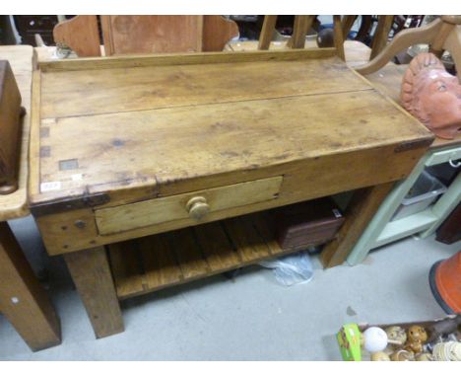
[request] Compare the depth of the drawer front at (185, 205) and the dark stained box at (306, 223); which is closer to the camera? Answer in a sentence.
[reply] Measured from the camera, the closer of the drawer front at (185, 205) and the dark stained box at (306, 223) is the drawer front.
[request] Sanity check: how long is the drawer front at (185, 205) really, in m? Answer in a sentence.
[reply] The actual length of the drawer front at (185, 205) is close to 0.492 metres.
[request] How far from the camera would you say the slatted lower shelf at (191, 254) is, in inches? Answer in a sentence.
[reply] Along the camera's viewing axis, the slatted lower shelf at (191, 254) is 66.5 inches out.
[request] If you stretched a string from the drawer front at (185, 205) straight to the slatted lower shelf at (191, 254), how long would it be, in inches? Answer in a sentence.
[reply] Going straight from the drawer front at (185, 205) to the slatted lower shelf at (191, 254) covers 19.1 inches.
